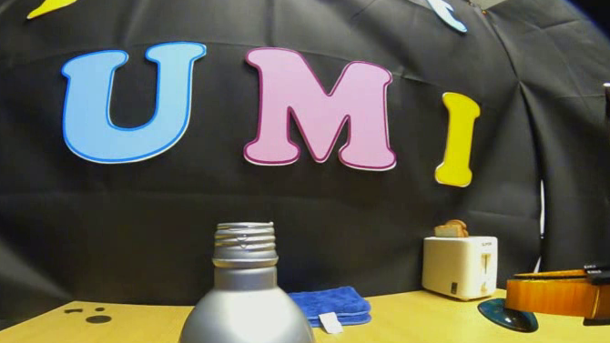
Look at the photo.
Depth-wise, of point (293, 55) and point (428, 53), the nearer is point (293, 55).
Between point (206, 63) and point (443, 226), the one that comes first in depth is point (206, 63).
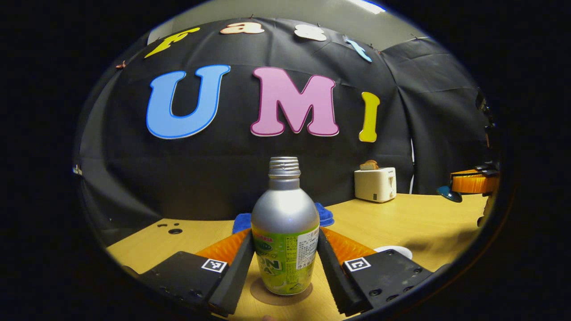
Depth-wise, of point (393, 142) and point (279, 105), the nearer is point (279, 105).
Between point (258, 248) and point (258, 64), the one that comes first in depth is point (258, 248).
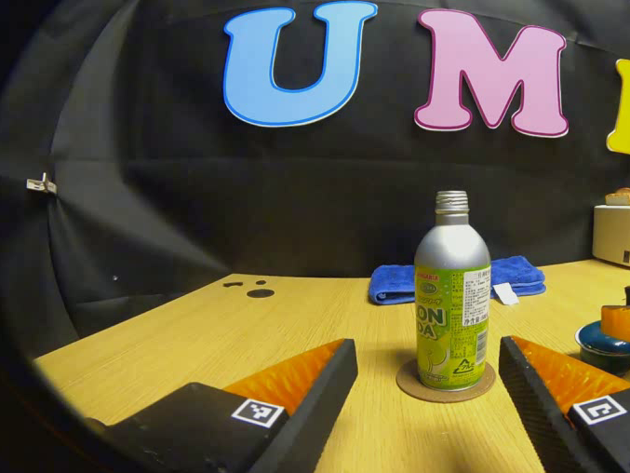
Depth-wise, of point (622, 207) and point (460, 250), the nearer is point (460, 250).
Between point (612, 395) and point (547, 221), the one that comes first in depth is point (612, 395).
